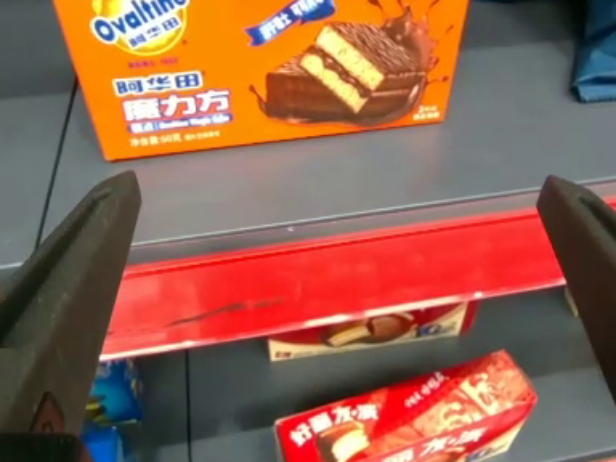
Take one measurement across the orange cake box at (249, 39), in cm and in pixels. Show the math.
Physical span ≈ 17.5 cm
Endpoints: (66, 39), (459, 39)
Span in the image = 459 − 66 = 393 px
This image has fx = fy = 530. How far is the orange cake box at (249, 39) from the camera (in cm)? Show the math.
Depth = focal length × physical span / span in the image = 530 × 17.5 / 393 = 23.6 cm
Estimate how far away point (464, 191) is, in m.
0.24
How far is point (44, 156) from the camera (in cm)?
26.6
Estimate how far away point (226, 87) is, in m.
0.24
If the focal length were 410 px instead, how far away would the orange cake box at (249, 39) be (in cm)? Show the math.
Depth = focal length × physical span / span in the image = 410 × 17.5 / 393 = 18.3 cm
